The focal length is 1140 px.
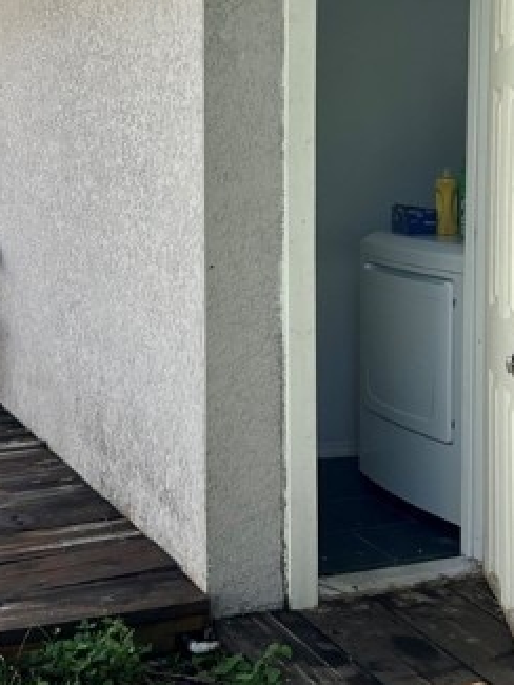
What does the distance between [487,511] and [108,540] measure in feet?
4.13

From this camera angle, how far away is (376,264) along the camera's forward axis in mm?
4549

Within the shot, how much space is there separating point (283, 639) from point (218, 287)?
1.00m

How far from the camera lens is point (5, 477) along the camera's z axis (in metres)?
4.69

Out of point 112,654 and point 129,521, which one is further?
point 129,521

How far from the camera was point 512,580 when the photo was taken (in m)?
3.20

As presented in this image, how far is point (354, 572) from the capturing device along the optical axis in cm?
379

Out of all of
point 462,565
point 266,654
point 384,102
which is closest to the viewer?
point 266,654

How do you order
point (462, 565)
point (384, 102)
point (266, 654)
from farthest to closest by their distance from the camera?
point (384, 102), point (462, 565), point (266, 654)

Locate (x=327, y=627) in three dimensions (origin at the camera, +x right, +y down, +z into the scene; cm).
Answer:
(20, 81, 338)

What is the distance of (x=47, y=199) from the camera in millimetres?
4964

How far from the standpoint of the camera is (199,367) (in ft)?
11.0

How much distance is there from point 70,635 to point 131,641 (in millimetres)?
184

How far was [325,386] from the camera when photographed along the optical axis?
5.26 m

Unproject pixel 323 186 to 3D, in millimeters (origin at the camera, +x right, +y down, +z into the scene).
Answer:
(298, -706, 5126)

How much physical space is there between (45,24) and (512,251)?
2.53 m

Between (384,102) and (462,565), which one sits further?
(384,102)

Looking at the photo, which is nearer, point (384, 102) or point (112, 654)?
point (112, 654)

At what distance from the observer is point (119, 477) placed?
13.8ft

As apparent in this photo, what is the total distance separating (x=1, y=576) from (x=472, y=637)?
1.44 metres

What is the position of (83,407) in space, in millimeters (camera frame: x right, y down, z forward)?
(-699, 258, 4583)

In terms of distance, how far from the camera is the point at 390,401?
4501 millimetres

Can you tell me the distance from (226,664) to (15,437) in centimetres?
243
